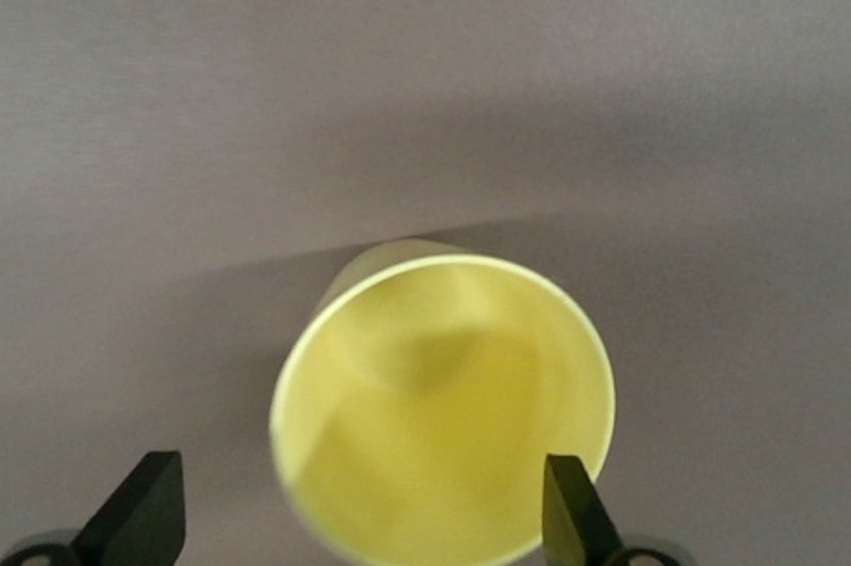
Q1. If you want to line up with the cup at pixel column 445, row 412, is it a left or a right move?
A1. Right!

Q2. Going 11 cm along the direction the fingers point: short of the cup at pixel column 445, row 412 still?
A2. No

